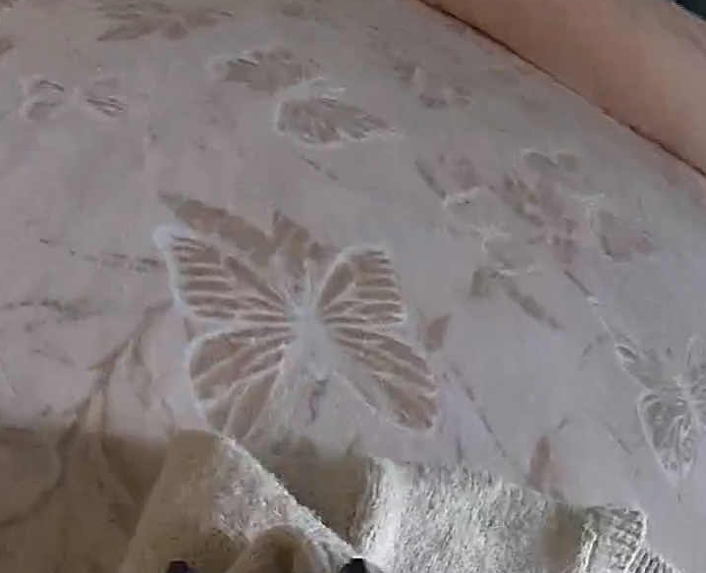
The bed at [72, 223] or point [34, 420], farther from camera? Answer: bed at [72, 223]
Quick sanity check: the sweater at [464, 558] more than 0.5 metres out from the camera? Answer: No
